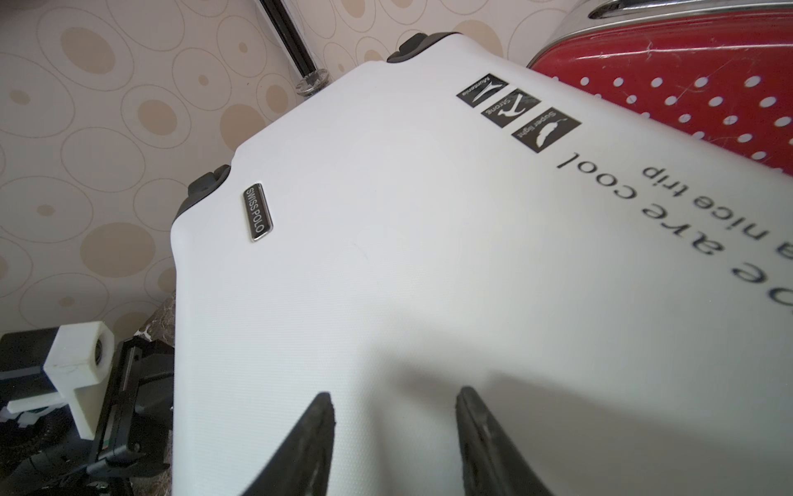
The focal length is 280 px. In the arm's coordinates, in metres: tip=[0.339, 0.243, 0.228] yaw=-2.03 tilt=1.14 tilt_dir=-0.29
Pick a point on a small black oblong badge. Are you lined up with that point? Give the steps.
Small black oblong badge: at (260, 222)
Where the gripper would land if it went straight down: (414, 414)
Offset right in the image: about -0.102 m
Offset up in the image: about 0.110 m
Image right, in the arm's axes = (cos(yaw), sin(yaw)) = (cos(-2.03), sin(-2.03)) = (-0.443, -0.896)
Image up, in the arm's axes = (-sin(yaw), cos(yaw)) = (0.896, -0.443)
Move = offset right * image right + offset up * image up = -0.102 * (-0.443, -0.896) + 0.110 * (0.896, -0.443) = (0.144, 0.043) m
Target = tip + move = (0.339, 0.243) + (0.144, 0.043) = (0.483, 0.286) m
Distance to move = sqrt(0.144^2 + 0.043^2) = 0.150 m
Lined up (within 0.02 m)? 0.150 >= 0.02, so no
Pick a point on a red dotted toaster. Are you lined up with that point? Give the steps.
Red dotted toaster: at (692, 63)
Where the gripper would land if it went straight down: (414, 414)
Offset right in the image: about 0.199 m
Offset up in the image: about 0.195 m
Image right, in the arm's axes = (cos(yaw), sin(yaw)) = (cos(-2.03), sin(-2.03)) = (-0.443, -0.896)
Image up, in the arm's axes = (-sin(yaw), cos(yaw)) = (0.896, -0.443)
Move = offset right * image right + offset up * image up = 0.199 * (-0.443, -0.896) + 0.195 * (0.896, -0.443) = (0.087, -0.265) m
Target = tip + move = (0.339, 0.243) + (0.087, -0.265) = (0.426, -0.022) m
Distance to move = sqrt(0.087^2 + (-0.265)^2) = 0.279 m
Lined up (within 0.02 m)? 0.279 >= 0.02, so no
